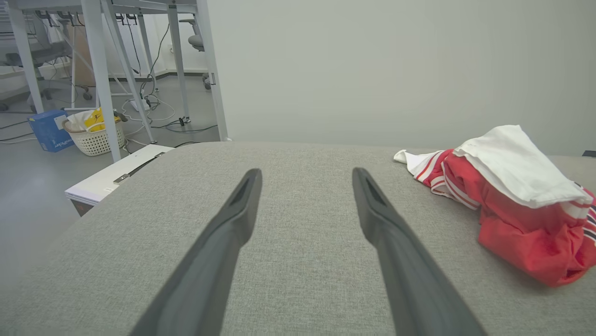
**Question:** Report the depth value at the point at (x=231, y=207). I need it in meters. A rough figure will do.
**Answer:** ~0.08 meters

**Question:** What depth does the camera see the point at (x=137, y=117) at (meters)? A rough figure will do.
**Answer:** ~1.63 meters

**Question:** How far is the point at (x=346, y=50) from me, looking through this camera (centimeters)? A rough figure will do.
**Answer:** ~59 centimeters

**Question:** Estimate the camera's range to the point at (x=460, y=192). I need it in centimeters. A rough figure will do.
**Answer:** ~28 centimeters

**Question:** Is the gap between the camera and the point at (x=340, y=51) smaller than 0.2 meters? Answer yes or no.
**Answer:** no

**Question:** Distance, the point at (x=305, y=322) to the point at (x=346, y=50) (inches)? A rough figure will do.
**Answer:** ~24 inches

